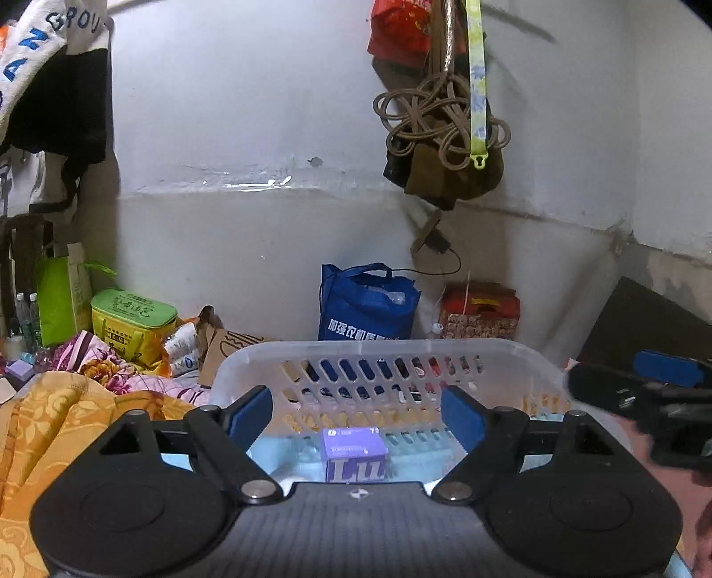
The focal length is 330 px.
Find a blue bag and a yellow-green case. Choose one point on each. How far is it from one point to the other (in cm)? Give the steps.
Blue bag: at (365, 307), depth ≈ 82.9 cm
Yellow-green case: at (134, 318), depth ≈ 79.6 cm
Gap in the image plane ≈ 65.7 cm
Depth gap = 82.9 - 79.6 = 3.3 cm
Straight-line distance = √(gap in the image plane² + depth gap²) = √(65.7² + 3.3²) = 65.8 cm
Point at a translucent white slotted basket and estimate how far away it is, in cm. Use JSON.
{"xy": [378, 354], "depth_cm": 28.0}
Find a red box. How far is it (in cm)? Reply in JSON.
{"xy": [481, 311], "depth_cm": 97.2}
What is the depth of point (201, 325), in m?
0.929
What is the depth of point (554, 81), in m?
0.732
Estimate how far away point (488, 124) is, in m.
0.535
